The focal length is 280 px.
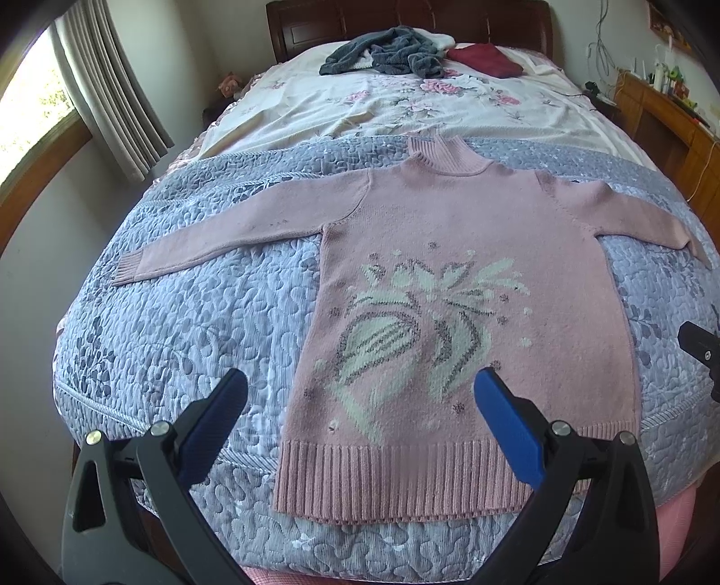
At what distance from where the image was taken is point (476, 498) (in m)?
0.194

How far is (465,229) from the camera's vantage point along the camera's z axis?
393 mm

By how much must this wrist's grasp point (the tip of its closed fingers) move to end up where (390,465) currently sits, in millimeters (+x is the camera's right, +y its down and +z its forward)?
(27, 121, 89)

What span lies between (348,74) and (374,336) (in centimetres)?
117.3

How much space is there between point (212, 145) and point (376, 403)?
31.87 inches

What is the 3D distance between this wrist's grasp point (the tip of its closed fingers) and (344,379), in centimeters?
15.0

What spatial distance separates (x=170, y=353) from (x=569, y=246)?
601mm

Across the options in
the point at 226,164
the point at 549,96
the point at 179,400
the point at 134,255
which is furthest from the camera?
the point at 549,96

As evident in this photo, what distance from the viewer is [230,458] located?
24.0cm

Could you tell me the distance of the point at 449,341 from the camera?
0.283 m

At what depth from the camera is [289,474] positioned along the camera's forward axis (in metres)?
0.221

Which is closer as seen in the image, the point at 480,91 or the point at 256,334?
the point at 256,334

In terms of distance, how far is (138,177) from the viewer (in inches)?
33.16

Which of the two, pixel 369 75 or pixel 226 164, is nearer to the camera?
pixel 226 164

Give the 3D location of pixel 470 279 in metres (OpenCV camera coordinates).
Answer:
(0.138, -0.021, 0.333)

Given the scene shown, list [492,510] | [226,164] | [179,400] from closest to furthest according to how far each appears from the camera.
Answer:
[492,510] < [179,400] < [226,164]

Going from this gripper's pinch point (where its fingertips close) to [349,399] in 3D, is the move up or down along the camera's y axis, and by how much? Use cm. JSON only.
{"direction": "down", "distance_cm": 6.6}

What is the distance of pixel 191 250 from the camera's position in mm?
427

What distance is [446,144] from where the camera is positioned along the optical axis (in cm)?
52.9

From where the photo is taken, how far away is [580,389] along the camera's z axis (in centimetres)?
22.5

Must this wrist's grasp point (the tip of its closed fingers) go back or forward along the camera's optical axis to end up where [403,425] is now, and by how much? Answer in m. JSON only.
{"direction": "forward", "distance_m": 0.107}

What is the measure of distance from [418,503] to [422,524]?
30 mm

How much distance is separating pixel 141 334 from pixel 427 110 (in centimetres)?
88.1

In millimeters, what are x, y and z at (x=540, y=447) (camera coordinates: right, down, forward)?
(52, 44, 59)

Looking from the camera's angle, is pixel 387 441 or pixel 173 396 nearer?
pixel 387 441

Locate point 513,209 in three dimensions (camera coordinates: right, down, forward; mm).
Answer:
(256, -146, 402)

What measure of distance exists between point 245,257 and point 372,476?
0.351m
